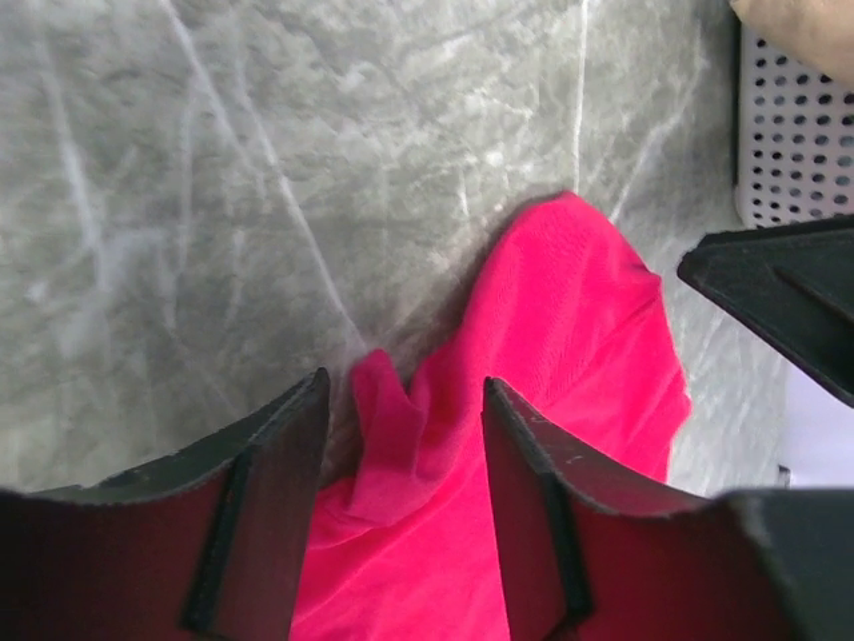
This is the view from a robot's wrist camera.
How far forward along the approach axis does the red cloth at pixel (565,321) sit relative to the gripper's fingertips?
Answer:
6.5 centimetres.
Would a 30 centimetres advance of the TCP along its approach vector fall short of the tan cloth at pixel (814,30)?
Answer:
No.
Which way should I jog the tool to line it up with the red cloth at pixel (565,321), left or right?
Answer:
Right.
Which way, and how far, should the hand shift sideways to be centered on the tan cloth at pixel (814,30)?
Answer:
Right: 19.0 centimetres.
